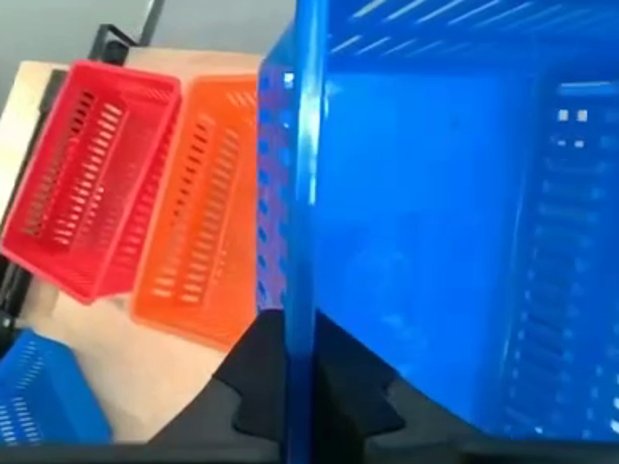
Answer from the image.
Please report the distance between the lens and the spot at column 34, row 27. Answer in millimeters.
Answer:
2132 mm
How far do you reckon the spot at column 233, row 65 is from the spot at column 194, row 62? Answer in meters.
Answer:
0.036 m
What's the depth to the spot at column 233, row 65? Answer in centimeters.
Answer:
37.0 cm
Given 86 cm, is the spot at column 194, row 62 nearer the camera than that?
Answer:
Yes
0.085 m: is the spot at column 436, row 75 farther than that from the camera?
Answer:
Yes
